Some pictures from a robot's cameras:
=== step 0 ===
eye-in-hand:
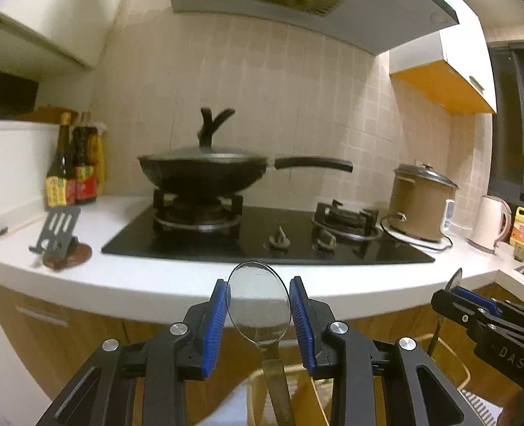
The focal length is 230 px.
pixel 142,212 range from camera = 528 mm
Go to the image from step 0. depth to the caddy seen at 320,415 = 112 mm
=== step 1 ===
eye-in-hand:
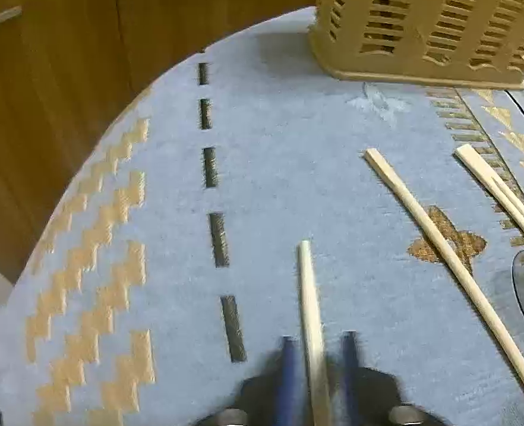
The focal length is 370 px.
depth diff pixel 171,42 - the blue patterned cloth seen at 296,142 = 196 mm
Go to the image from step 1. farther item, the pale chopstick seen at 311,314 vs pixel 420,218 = pixel 420,218
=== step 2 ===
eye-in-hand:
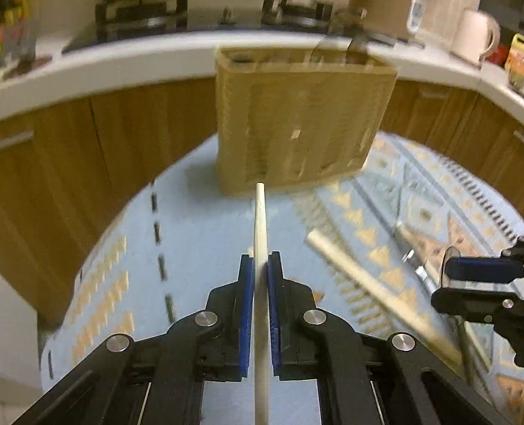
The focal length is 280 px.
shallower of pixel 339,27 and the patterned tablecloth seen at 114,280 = the patterned tablecloth seen at 114,280
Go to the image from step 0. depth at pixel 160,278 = 273 mm
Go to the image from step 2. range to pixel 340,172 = 328 mm
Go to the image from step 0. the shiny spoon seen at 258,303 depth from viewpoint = 116 mm
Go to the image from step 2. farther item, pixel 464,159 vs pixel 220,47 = pixel 464,159
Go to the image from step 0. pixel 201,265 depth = 326 mm
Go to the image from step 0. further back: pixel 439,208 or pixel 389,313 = pixel 439,208
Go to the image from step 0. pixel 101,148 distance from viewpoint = 650 mm
